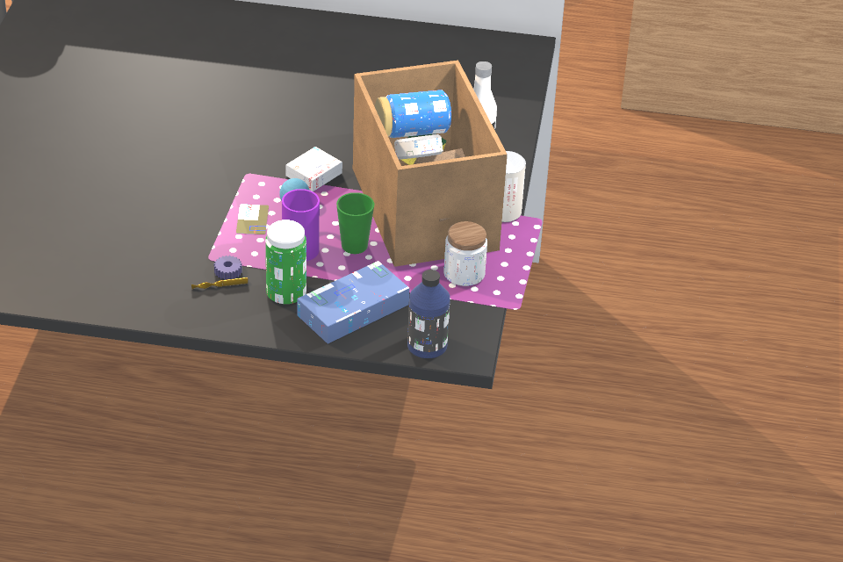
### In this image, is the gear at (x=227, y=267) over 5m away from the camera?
No.

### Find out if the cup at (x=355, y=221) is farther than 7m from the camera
No.

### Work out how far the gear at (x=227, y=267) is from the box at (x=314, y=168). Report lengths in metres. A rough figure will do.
0.3m.

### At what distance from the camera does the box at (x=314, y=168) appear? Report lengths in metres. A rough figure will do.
3.9m.

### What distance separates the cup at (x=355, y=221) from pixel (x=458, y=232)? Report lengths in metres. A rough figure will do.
0.2m.

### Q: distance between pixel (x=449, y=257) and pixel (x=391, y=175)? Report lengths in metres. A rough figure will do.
0.2m.

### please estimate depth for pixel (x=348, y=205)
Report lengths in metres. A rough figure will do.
3.7m.

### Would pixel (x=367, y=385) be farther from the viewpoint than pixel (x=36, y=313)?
Yes.

